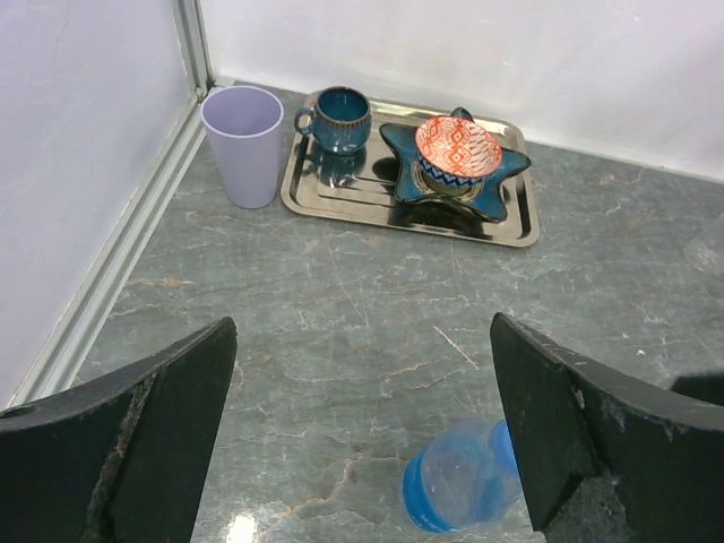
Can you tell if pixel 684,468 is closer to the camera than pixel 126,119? yes
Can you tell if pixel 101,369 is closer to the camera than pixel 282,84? yes
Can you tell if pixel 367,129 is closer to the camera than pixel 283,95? yes
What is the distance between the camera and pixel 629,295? That's 22.4 inches.
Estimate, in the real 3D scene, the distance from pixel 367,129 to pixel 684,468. It comes to 23.5 inches.
